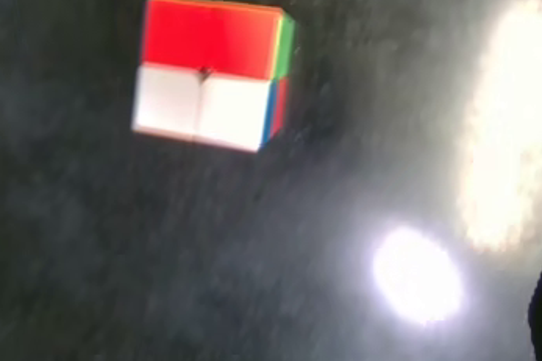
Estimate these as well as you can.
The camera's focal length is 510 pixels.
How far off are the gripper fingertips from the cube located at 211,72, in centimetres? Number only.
10.6
